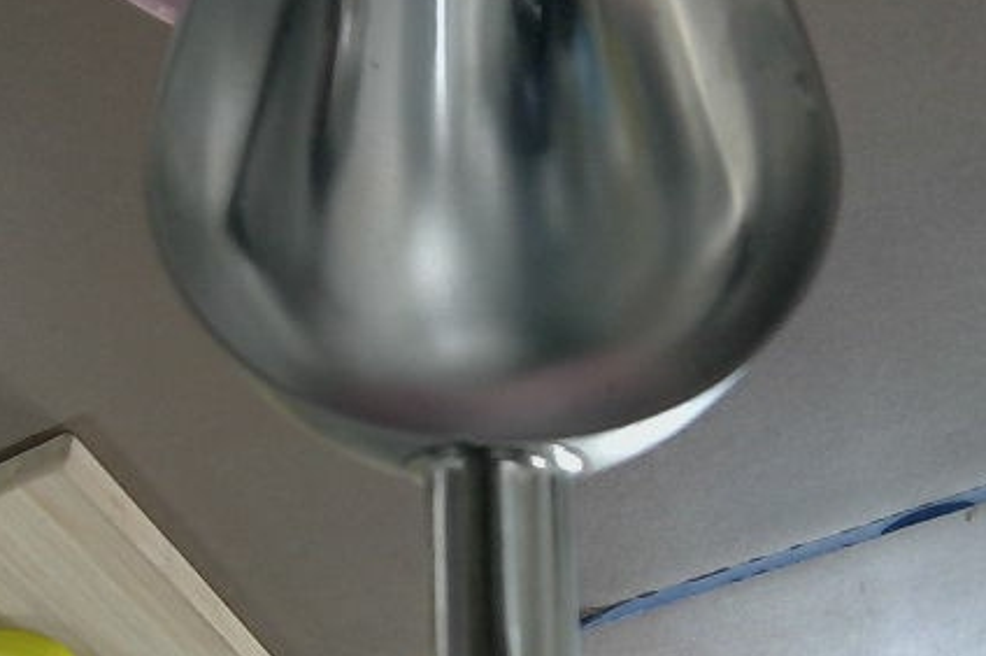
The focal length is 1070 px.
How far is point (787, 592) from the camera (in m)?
0.483
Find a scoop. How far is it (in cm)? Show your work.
Location: (494, 170)
Opposite edges: (219, 339), (766, 339)
Apparent span = 766 − 219 = 547 px
Physical span ≈ 6.2 cm
Distance = focal length × physical span / apparent span = 1070 × 6.2 / 547 = 12.1 cm
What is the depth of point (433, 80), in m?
0.117
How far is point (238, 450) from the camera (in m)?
0.403
